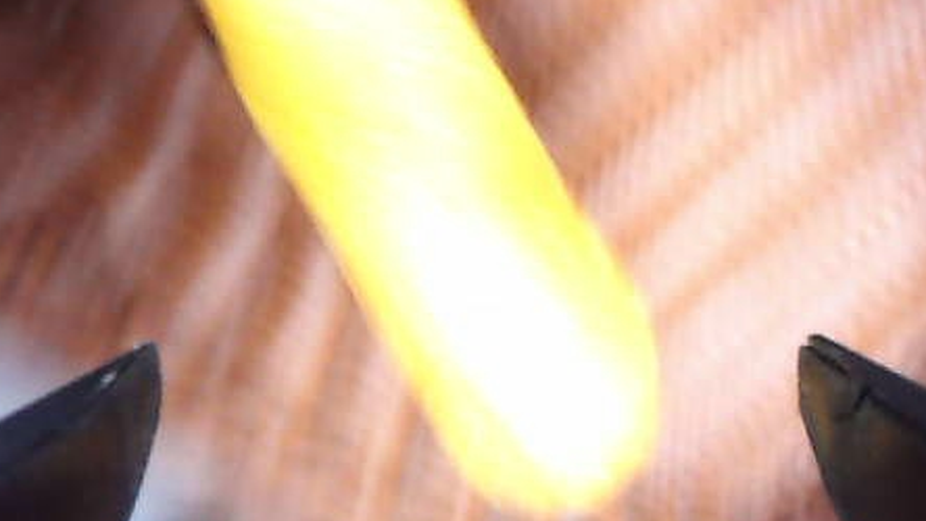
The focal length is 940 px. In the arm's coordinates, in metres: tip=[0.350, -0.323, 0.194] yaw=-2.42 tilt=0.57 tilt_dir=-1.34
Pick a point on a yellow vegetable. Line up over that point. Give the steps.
Yellow vegetable: pixel (512, 319)
Spot straight below the gripper: (389, 352)
Offset right in the picture ≈ 0.022 m
Offset up in the picture ≈ 0.007 m
Picture right, in the arm's axes = (cos(yaw), sin(yaw)) = (cos(-2.42), sin(-2.42)) = (-0.751, -0.661)
Picture up, in the arm's axes = (-sin(yaw), cos(yaw)) = (0.661, -0.751)
Move = offset right · picture right + offset up · picture up = 0.022 · (-0.751, -0.661) + 0.007 · (0.661, -0.751) = (-0.012, -0.020) m
New position = tip + move = (0.350, -0.323) + (-0.012, -0.020) = (0.338, -0.343) m
Distance to move = √((-0.012)² + (-0.020)²) = 0.023 m
Lined up before moving (within 0.02 m)? 0.023 ≥ 0.02, so no
